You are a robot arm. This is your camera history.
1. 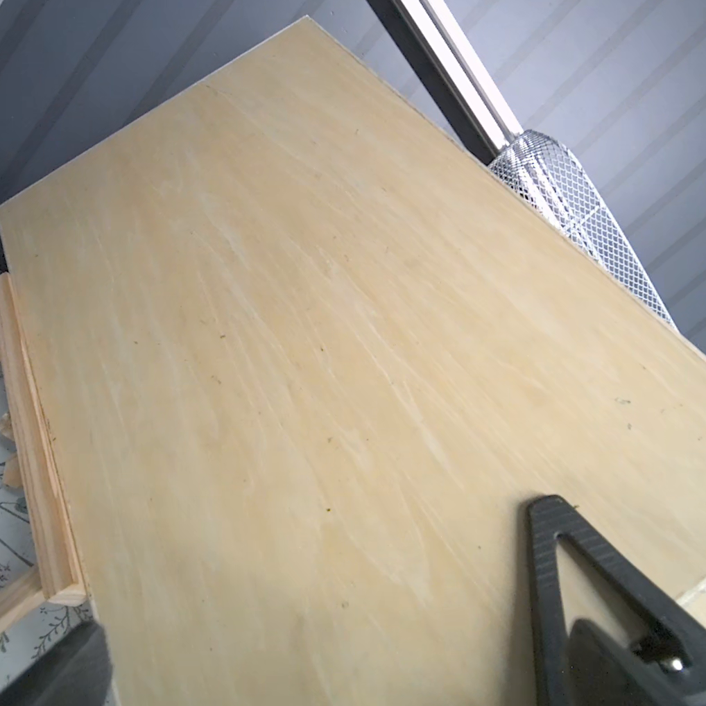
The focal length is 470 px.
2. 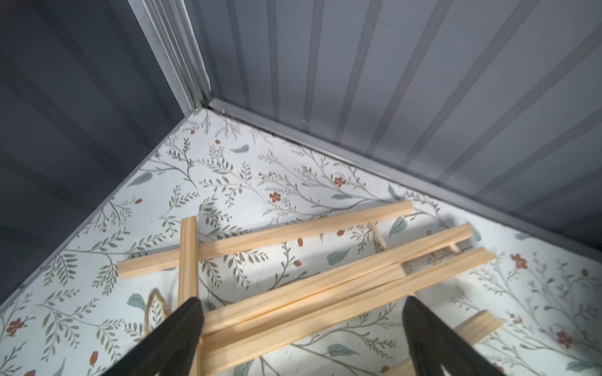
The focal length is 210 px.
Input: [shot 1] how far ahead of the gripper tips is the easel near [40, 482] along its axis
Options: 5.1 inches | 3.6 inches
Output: 5.1 inches
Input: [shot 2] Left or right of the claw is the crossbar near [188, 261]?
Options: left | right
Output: left
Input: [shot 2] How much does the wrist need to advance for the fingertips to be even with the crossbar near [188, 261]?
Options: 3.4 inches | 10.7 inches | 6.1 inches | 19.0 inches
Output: 3.4 inches
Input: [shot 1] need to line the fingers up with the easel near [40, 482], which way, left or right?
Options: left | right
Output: left
